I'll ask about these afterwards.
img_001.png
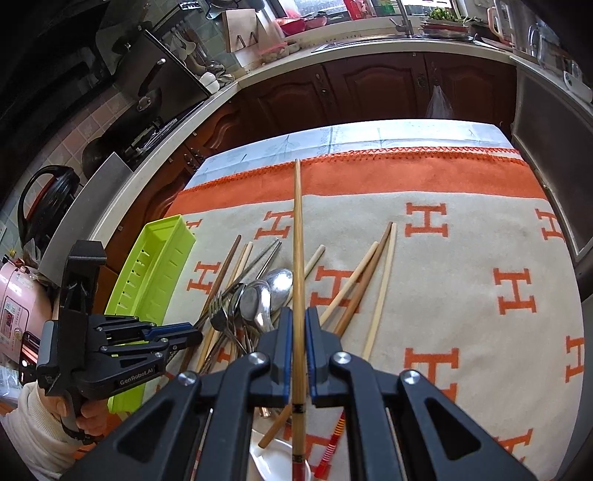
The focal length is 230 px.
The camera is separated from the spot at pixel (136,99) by 0.458 m.
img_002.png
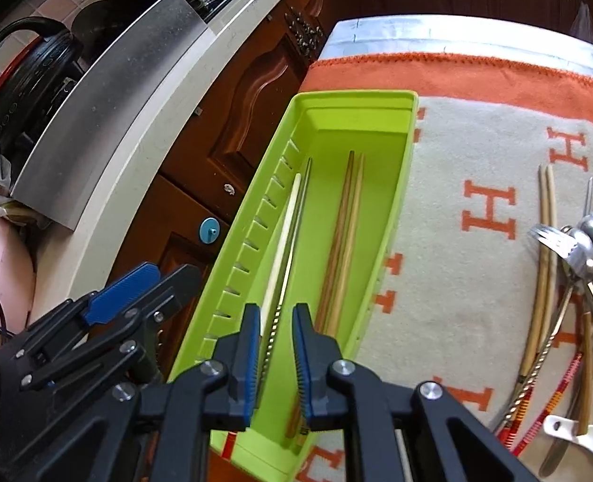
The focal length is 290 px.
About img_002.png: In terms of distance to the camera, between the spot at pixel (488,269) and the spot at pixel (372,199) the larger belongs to the spot at pixel (372,199).
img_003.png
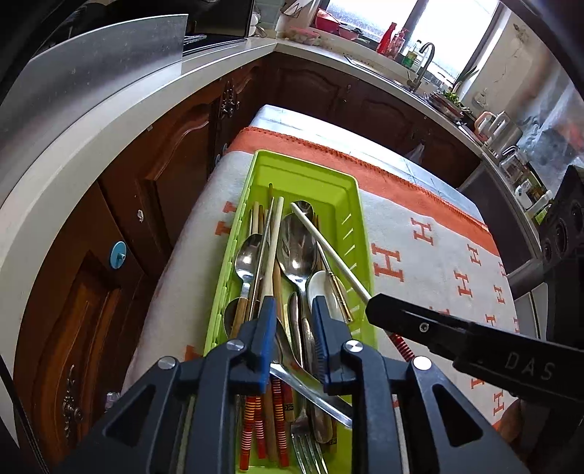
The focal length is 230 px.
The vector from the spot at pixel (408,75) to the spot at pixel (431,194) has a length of 1.089 m.
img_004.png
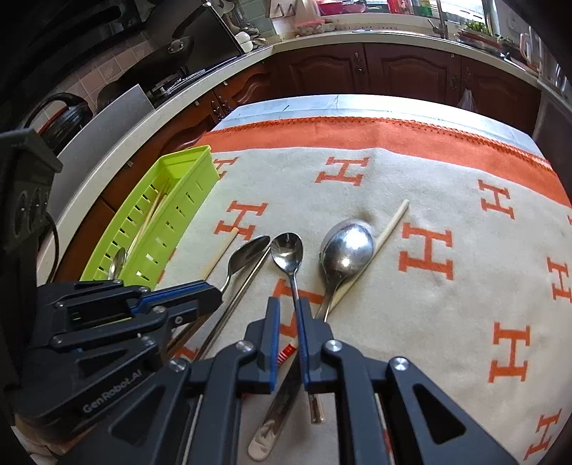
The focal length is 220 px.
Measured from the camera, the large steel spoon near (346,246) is 0.151 m away.
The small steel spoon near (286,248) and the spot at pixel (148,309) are 0.111 m apart.
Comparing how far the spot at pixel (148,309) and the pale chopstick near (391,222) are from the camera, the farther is the pale chopstick near (391,222).
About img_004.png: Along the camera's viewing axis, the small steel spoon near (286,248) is 0.173 m out.
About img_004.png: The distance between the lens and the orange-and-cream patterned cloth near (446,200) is 0.159 m.
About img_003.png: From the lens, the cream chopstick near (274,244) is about 0.187 m away.
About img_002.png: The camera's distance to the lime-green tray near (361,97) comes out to 0.223 m.
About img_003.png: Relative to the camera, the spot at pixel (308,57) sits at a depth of 0.608 m.
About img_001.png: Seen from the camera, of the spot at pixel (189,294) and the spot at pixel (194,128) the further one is the spot at pixel (194,128).
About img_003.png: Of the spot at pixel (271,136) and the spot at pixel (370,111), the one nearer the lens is the spot at pixel (271,136).
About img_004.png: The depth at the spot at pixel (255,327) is 0.098 m.
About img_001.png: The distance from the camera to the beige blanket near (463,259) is 0.166 m.
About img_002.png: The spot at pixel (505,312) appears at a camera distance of 0.155 m.
